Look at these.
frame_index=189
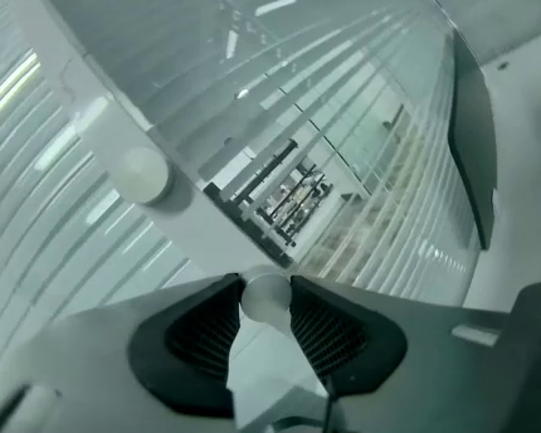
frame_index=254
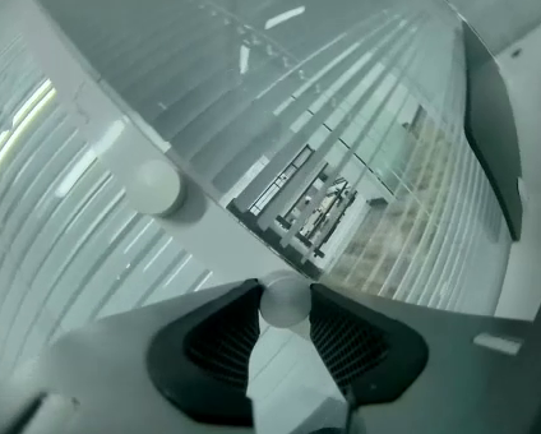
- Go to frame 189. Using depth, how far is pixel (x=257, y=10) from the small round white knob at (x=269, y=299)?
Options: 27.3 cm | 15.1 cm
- 27.3 cm
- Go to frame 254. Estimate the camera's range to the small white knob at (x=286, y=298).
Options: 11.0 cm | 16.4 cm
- 11.0 cm
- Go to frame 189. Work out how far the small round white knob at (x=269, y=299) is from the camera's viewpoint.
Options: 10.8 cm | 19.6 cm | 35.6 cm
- 10.8 cm
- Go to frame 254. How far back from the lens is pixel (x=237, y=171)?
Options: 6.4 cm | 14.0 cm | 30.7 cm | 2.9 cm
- 14.0 cm
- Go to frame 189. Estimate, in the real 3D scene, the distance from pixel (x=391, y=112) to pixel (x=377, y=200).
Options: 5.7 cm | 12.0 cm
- 12.0 cm
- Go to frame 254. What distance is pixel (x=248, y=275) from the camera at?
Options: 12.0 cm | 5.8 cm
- 12.0 cm
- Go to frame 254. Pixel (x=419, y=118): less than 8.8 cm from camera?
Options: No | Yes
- No
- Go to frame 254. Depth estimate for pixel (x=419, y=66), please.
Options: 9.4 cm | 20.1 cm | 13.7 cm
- 20.1 cm
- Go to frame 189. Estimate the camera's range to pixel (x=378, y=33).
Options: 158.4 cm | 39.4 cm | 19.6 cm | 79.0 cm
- 19.6 cm
